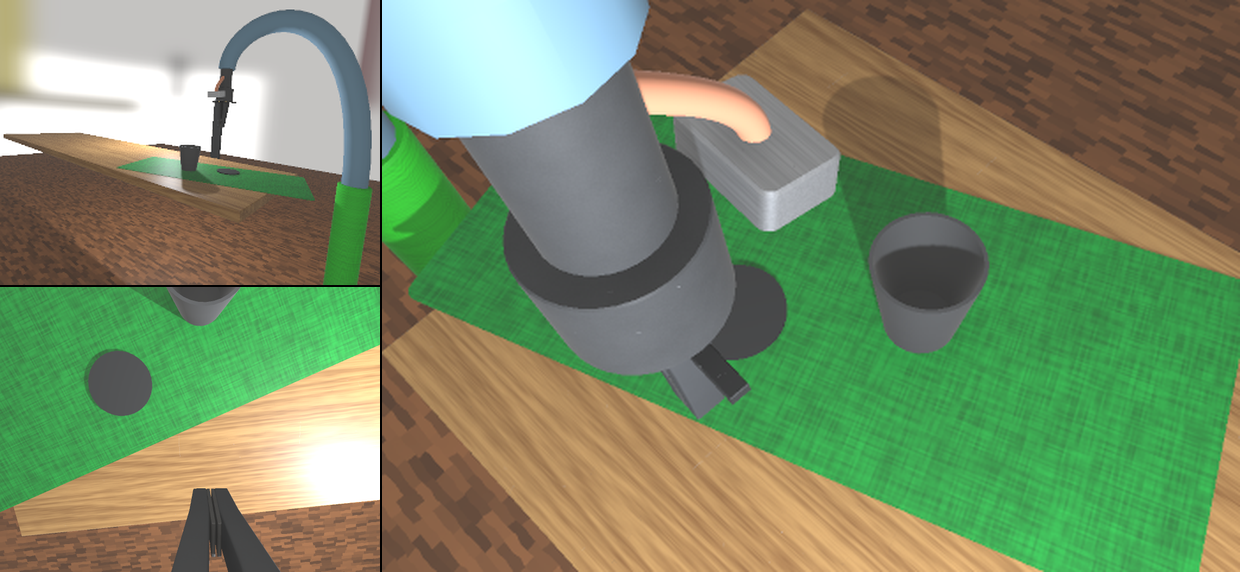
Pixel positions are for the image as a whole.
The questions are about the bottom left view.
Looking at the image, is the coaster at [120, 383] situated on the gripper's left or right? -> Left.
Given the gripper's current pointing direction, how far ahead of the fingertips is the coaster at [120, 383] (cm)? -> 15.5 cm.
